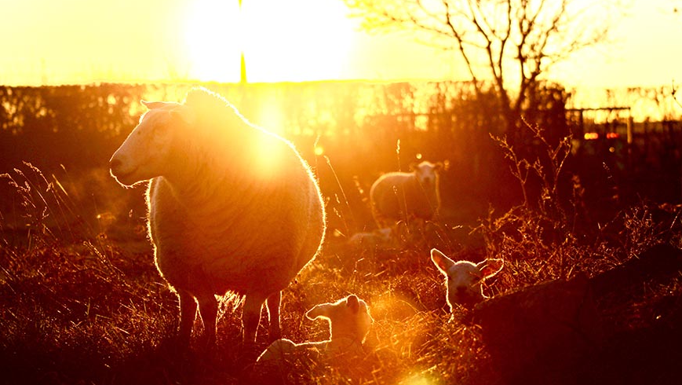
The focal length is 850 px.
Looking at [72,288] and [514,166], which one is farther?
[514,166]

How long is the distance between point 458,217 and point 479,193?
1.65m

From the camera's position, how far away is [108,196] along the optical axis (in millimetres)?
14776

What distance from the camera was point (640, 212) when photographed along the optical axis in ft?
32.3

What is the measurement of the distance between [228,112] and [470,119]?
12264 millimetres

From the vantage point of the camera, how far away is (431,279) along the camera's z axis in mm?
6871

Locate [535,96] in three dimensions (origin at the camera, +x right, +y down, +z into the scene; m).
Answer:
(3.64, -1.80, 15.86)

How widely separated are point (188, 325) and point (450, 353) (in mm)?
1855

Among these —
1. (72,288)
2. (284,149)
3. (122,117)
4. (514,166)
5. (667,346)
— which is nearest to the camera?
(667,346)

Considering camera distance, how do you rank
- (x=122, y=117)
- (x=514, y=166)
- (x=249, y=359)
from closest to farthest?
(x=249, y=359) < (x=514, y=166) < (x=122, y=117)

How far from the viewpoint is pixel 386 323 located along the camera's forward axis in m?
5.53

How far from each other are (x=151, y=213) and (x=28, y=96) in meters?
12.9

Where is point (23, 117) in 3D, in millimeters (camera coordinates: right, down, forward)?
(-6559, -1550, 17540)

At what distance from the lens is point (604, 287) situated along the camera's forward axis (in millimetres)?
5427

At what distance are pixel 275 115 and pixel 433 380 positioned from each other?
14.3 meters

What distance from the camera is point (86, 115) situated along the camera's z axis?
17511 mm

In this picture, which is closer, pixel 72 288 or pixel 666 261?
pixel 666 261

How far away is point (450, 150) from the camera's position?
700 inches

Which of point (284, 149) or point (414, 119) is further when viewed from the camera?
point (414, 119)

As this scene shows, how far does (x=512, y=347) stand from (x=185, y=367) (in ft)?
6.05

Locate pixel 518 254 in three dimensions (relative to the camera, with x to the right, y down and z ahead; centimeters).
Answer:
(152, 53, 728)

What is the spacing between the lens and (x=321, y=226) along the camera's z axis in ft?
21.0

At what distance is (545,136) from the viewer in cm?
1555
